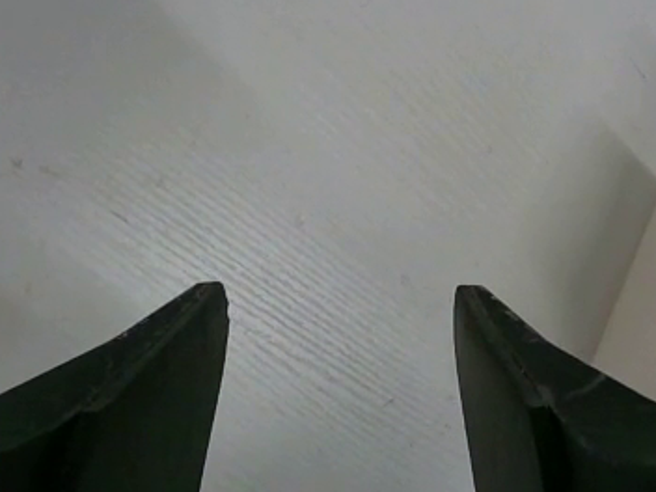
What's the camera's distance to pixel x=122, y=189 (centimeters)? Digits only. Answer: 22.1
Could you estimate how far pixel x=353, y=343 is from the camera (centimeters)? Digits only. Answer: 26.0
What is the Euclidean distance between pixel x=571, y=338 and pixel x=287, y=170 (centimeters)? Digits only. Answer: 15.4
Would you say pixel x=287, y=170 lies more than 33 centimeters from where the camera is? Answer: no
